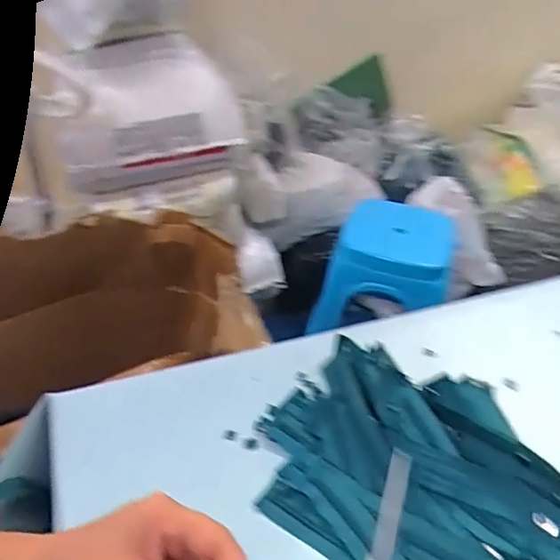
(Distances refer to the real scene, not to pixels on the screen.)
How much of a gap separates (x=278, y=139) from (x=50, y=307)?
71.0 centimetres

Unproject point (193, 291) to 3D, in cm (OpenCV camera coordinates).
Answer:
(-16.1, 2.1, 100.7)

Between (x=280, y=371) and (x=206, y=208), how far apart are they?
0.631 metres

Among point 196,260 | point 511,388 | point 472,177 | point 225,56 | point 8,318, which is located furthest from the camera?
point 472,177

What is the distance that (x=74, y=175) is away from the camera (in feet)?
3.383

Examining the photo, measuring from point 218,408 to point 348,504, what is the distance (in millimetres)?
174

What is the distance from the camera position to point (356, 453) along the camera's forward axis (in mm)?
480

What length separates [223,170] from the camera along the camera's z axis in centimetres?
112.5

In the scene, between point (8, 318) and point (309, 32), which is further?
point (309, 32)

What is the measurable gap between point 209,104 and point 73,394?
68.9 cm

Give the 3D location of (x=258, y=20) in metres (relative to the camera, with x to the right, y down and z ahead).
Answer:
(-0.045, -0.534, 1.115)

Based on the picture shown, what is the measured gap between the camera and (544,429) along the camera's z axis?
0.586 m

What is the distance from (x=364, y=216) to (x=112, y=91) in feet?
2.057

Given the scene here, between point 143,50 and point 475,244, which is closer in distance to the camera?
point 143,50

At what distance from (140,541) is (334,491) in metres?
0.213

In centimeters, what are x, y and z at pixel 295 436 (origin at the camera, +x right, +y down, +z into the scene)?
(1.5, 14.6, 50.7)

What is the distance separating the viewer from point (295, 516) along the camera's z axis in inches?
17.62

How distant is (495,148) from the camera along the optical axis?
61.59 inches

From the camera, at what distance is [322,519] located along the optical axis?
1.458 ft

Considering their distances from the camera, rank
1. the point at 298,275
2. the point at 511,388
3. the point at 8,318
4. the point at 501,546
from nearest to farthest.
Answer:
1. the point at 501,546
2. the point at 511,388
3. the point at 8,318
4. the point at 298,275

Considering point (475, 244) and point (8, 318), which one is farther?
point (475, 244)

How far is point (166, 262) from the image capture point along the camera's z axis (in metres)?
1.007

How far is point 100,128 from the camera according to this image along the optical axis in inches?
40.21
